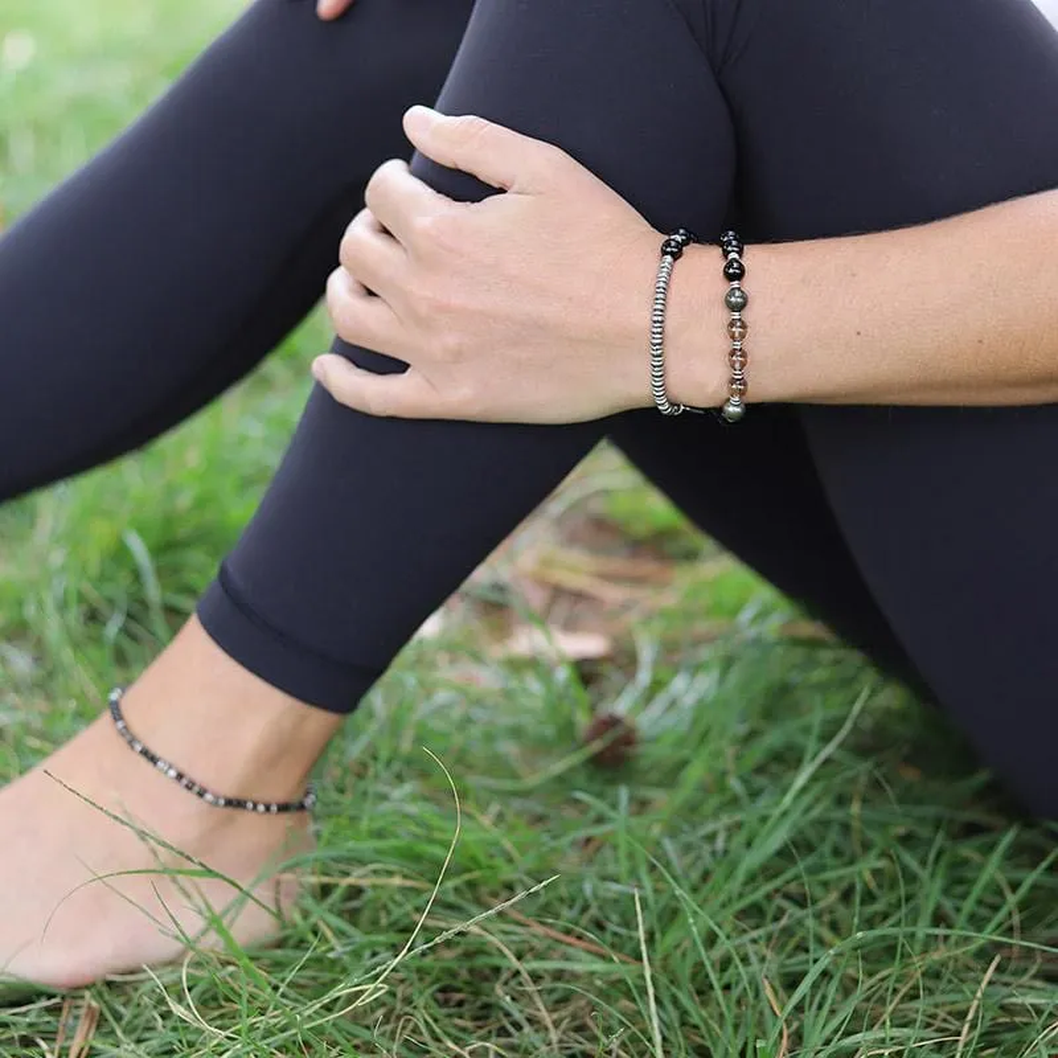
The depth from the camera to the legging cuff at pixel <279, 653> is 33.5 inches.
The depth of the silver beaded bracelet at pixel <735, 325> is 31.2 inches.
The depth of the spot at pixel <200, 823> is 35.0 inches.
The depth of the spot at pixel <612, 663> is 47.9 inches.
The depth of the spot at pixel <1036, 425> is 32.4 inches.
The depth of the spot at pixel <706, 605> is 49.9 inches.
